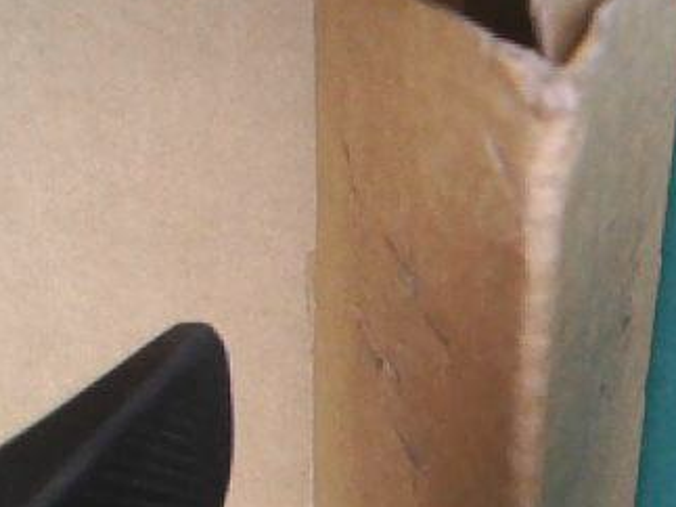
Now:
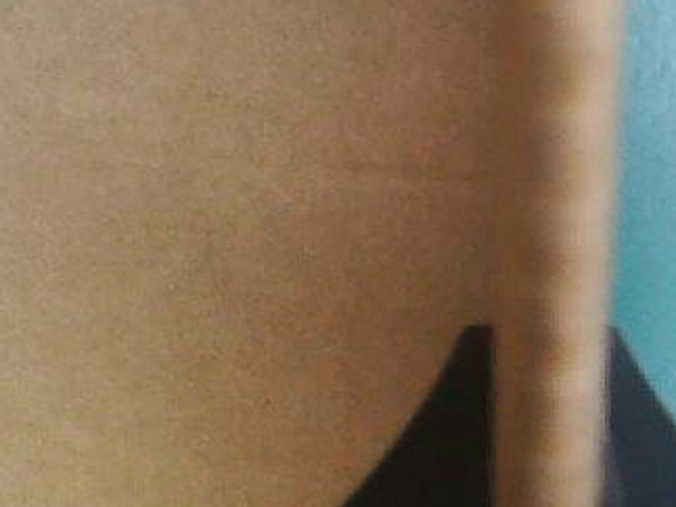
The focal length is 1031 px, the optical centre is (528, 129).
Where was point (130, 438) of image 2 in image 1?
out of view
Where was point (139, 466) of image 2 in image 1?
out of view
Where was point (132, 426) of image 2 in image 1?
out of view
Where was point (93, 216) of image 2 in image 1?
out of view
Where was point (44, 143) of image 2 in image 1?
out of view
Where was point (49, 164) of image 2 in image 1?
out of view
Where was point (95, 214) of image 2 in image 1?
out of view
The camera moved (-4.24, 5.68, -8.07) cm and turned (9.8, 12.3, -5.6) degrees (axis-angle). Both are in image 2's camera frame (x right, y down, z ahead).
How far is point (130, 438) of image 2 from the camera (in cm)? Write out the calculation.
Same point in image 1: out of view, so can't triangulate
Depth ≈ 18.5 cm
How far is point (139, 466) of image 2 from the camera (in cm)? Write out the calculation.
Same point in image 1: out of view, so can't triangulate
Depth ≈ 18.6 cm
